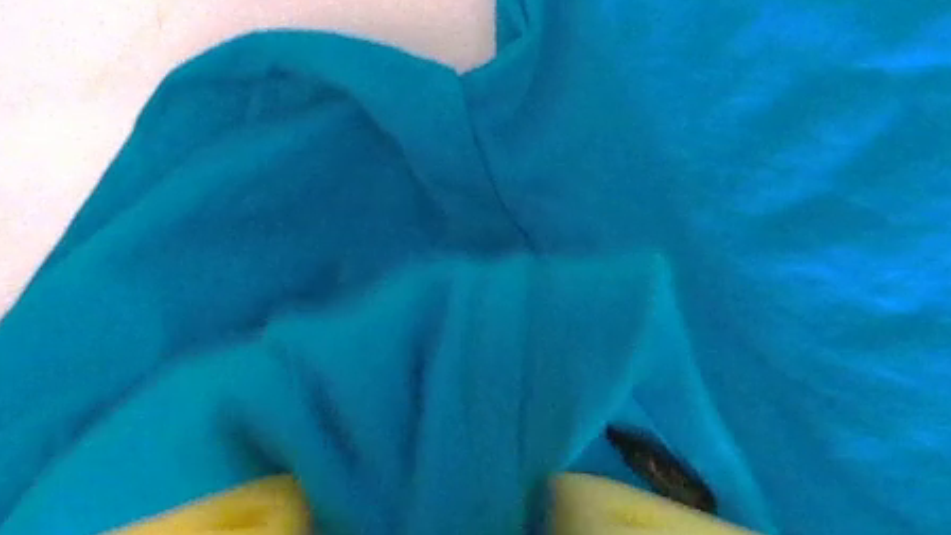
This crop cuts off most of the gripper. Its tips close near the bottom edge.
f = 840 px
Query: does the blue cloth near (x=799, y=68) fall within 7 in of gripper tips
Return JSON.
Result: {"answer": true}
